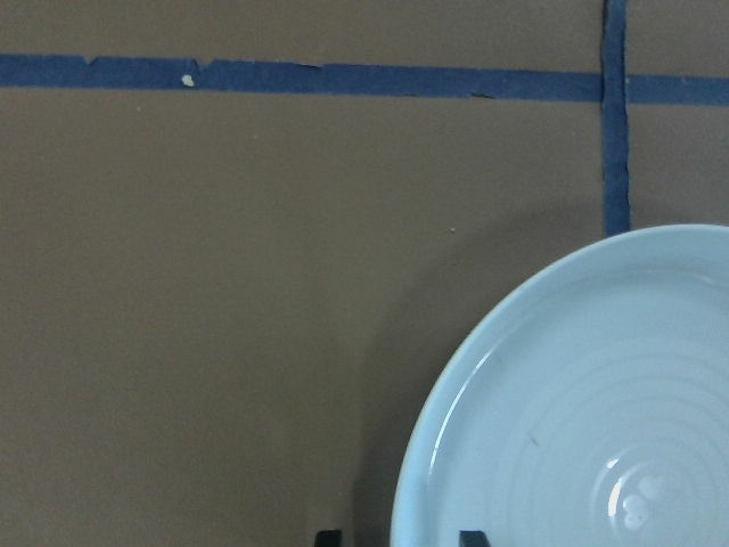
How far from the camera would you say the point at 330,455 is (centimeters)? ~17.0 cm
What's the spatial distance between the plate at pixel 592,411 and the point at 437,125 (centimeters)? ~10.6 cm
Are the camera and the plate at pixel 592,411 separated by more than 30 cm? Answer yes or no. no
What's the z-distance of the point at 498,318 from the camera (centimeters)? ~16.7 cm
